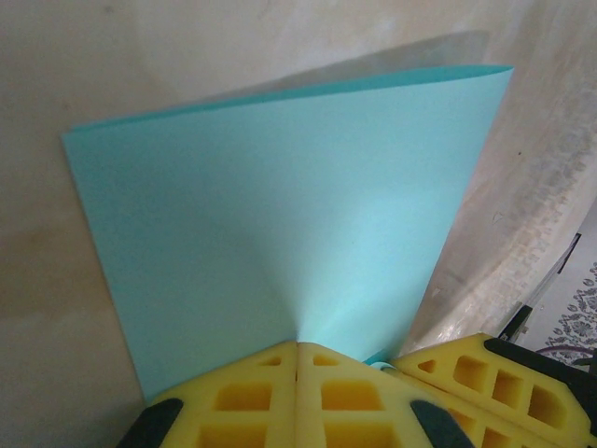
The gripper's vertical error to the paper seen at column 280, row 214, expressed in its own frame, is 4.6 cm up.
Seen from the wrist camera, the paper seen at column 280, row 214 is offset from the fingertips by 0.3 cm to the left.
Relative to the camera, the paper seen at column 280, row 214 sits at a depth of 6.4 cm.
